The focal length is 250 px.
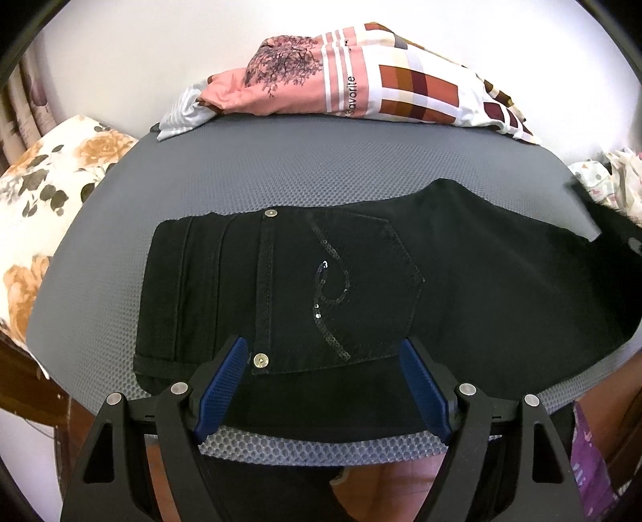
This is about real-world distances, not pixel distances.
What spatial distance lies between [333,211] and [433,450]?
199 millimetres

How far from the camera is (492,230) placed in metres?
0.21

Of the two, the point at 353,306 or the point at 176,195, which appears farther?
the point at 176,195

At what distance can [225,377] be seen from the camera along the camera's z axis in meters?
0.09

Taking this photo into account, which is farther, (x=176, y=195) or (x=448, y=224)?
(x=176, y=195)

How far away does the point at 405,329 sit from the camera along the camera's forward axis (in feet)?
0.54

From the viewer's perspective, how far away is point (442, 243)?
0.20 metres

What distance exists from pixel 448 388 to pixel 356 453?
0.10 metres

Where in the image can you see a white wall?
[141, 48]

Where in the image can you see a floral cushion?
(44, 201)

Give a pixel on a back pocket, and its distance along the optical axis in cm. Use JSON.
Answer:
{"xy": [353, 289], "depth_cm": 17.3}

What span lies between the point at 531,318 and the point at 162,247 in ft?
1.08

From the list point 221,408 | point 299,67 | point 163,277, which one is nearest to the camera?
point 221,408

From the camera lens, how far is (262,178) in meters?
0.29

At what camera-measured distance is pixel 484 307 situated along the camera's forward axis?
172 millimetres

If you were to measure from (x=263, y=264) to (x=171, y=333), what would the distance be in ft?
0.27

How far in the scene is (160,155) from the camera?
366 mm

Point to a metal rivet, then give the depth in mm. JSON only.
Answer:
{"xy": [261, 360], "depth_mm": 149}

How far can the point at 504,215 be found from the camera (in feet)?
0.76

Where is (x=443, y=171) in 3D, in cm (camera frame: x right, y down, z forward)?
(17.4, -14.2, 30.0)

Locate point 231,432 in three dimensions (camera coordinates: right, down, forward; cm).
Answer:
(-6.3, 11.1, 13.6)
